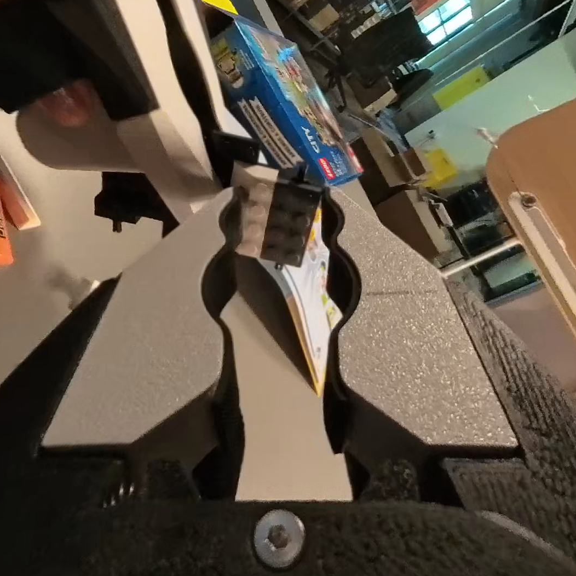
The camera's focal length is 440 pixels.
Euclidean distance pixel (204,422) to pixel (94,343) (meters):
0.026
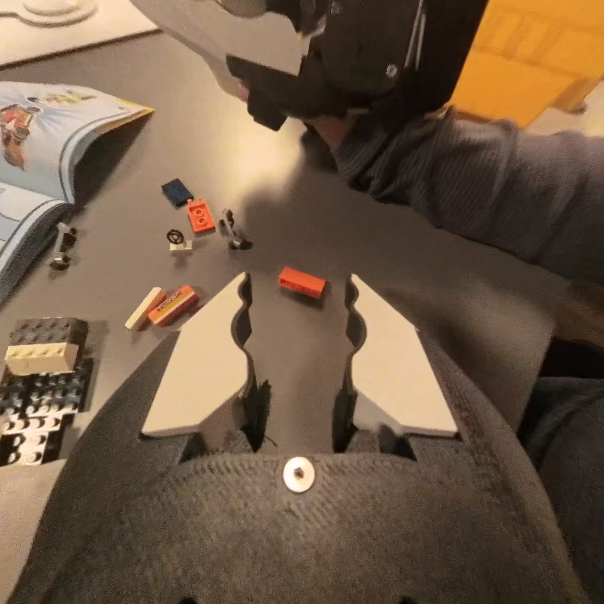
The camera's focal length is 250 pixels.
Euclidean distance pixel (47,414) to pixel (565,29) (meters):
0.449
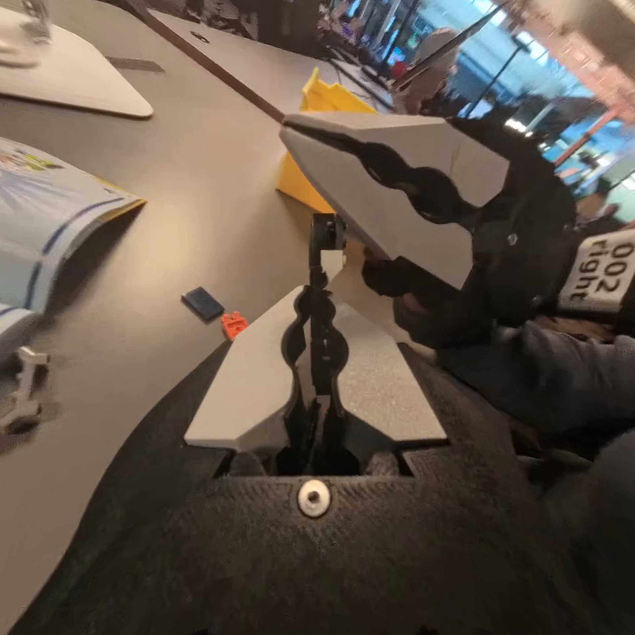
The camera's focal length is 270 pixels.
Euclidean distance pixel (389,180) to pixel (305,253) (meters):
0.171
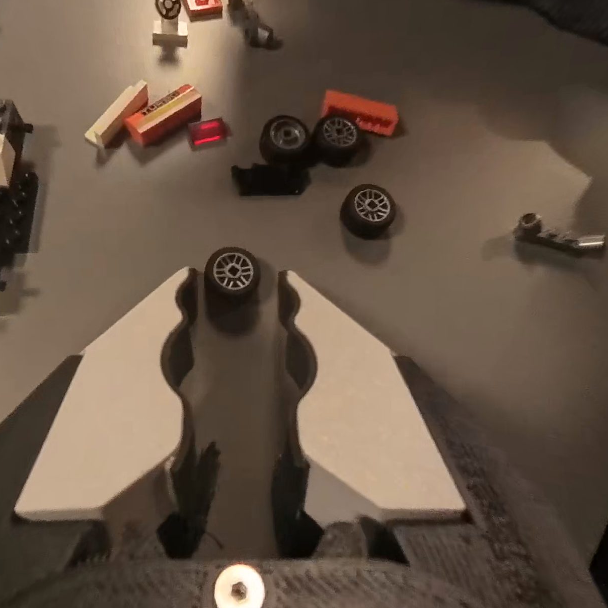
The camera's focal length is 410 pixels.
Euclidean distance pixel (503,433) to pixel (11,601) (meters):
0.160
